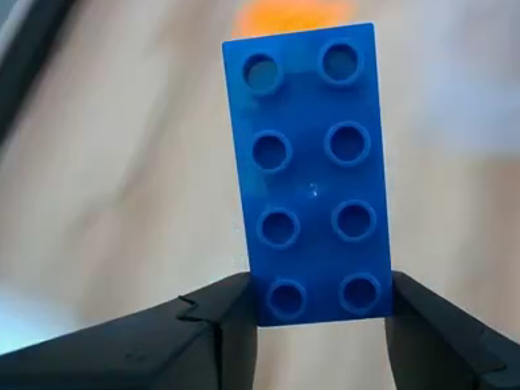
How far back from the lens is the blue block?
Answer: 9.4 centimeters
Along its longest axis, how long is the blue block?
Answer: 6.5 centimeters
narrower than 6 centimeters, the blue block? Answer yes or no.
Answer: yes
